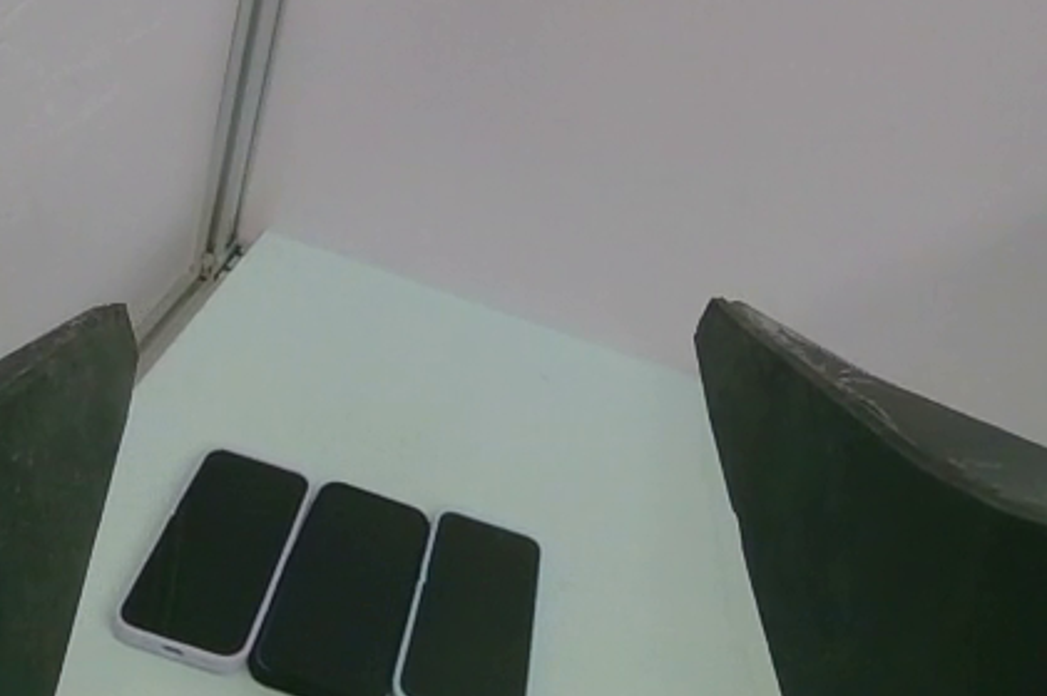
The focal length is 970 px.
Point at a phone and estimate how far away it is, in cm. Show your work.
Location: (197, 600)
Endpoints: (159, 537), (273, 581)
Apparent size = √((273 − 159)² + (581 − 537)²) = 122 px
True size ≈ 7.1 cm
Depth = focal length × true size / apparent size = 970 × 7.1 / 122 = 56.5 cm
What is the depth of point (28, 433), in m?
0.109
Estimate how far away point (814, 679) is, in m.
0.106
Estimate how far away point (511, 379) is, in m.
0.819
